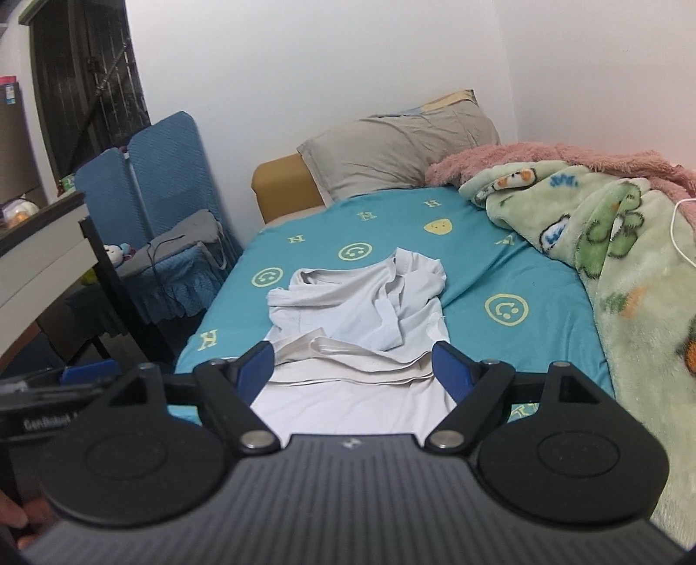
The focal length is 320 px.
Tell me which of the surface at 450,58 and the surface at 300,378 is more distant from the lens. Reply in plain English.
As for the surface at 450,58 and the surface at 300,378, the farther away is the surface at 450,58.
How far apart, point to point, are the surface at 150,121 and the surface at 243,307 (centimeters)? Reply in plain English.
The direct distance between the surface at 150,121 and the surface at 243,307 works out to 113.5 centimetres.
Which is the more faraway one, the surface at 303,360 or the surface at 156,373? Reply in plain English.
Between the surface at 303,360 and the surface at 156,373, the one lying at greater depth is the surface at 303,360.
